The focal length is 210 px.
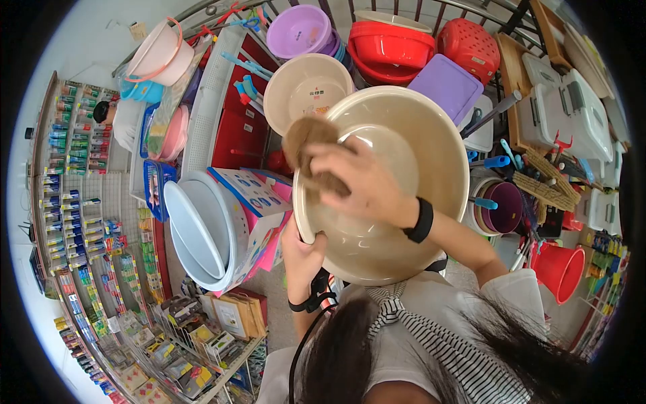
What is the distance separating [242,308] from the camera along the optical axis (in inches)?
52.41

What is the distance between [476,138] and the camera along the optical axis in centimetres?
77.0

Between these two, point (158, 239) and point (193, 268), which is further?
point (158, 239)

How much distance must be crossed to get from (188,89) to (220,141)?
0.33 metres

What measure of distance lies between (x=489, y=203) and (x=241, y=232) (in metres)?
0.68

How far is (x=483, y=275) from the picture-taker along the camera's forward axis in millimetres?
242

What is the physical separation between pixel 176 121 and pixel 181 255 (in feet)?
1.87

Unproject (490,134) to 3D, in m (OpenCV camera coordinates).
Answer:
(0.853, -0.328, 0.739)

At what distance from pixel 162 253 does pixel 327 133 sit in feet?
8.50

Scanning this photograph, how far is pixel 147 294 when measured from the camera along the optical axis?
5.557 ft

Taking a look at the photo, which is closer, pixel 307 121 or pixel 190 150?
pixel 307 121

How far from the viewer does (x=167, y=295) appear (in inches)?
73.34

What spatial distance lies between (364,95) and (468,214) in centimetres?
78.7

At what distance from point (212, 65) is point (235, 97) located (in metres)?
0.25

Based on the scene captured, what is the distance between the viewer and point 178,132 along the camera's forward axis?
2.388ft

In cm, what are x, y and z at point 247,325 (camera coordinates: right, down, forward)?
(-59.0, 100.3, 134.7)

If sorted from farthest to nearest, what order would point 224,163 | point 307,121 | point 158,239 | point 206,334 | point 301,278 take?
point 158,239 > point 206,334 > point 224,163 > point 301,278 > point 307,121

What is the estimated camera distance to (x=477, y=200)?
447 mm

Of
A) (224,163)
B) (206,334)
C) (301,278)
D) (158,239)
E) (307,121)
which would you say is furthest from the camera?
(158,239)

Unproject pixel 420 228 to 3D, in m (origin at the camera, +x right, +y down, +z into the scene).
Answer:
(0.135, 0.040, 0.255)

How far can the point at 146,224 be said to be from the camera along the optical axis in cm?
166.1

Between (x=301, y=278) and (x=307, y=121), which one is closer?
(x=307, y=121)

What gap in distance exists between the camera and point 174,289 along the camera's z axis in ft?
6.19
